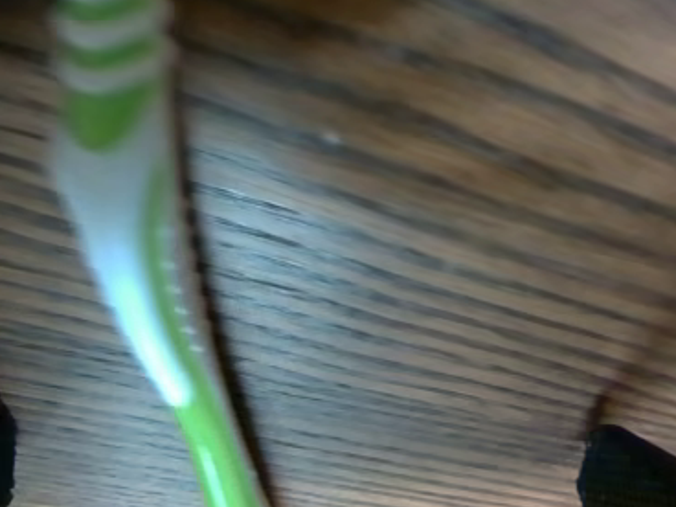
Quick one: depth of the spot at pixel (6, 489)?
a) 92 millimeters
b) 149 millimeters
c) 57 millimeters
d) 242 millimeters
a
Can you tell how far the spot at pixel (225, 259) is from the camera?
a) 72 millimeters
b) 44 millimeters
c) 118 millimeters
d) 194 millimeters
a
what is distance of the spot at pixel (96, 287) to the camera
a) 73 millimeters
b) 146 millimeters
a
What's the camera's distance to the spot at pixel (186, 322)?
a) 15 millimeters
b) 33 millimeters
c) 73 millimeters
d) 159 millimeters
c
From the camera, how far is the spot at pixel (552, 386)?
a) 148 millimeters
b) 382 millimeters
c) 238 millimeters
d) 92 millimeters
d
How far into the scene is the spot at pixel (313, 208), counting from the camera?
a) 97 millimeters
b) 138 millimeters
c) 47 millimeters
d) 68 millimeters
d
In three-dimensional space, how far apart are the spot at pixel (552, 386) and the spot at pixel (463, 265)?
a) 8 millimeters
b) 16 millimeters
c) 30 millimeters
c
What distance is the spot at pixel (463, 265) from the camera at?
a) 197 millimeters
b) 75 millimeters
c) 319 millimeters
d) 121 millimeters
b
